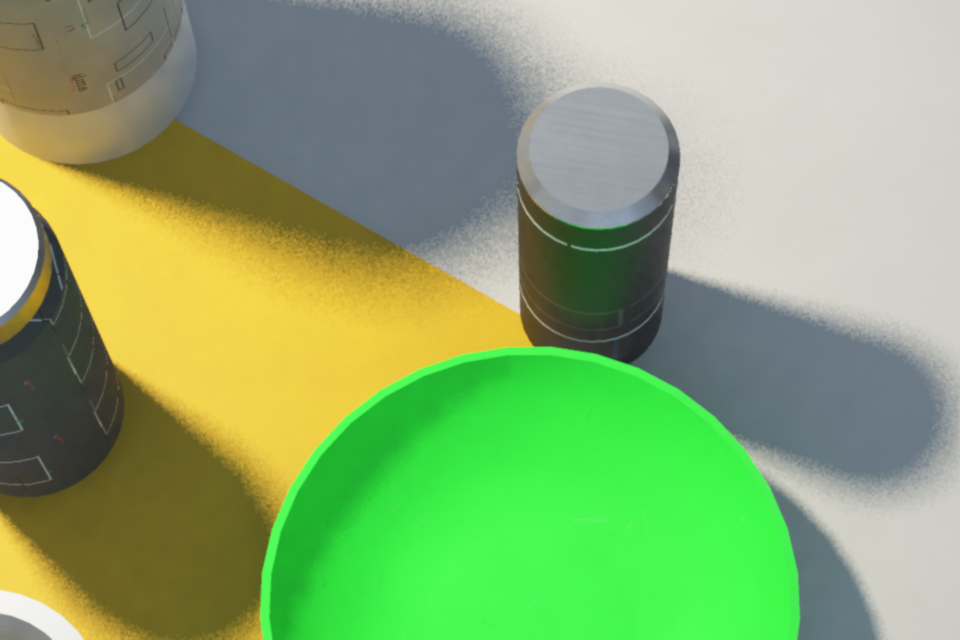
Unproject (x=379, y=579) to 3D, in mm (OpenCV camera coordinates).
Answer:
(-36, 92, 837)

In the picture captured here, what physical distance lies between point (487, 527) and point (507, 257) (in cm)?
10.9

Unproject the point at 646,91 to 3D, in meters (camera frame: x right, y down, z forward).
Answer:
(0.065, -0.089, 0.923)

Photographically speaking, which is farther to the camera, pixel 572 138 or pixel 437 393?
pixel 437 393

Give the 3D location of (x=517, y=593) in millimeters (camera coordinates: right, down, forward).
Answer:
(13, 97, 838)

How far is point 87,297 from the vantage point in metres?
0.892

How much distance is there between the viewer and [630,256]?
2.558 feet

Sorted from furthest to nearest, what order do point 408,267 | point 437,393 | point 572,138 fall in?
1. point 408,267
2. point 437,393
3. point 572,138

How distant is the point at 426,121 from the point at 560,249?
160mm

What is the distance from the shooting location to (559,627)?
2.734 ft

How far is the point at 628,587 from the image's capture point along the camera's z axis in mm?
838

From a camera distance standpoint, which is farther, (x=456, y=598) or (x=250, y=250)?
(x=250, y=250)

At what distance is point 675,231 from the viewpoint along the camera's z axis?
899 millimetres

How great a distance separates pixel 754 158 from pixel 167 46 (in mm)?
227

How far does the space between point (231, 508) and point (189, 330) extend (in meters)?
0.073

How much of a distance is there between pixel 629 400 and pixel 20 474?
216 millimetres

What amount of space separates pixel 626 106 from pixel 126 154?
237 millimetres

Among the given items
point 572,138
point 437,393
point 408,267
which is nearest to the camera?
point 572,138

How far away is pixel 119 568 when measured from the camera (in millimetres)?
850

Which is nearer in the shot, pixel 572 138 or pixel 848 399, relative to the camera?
pixel 572 138

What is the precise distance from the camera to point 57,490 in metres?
0.854

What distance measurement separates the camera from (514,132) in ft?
3.008

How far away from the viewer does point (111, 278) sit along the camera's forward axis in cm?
89.5
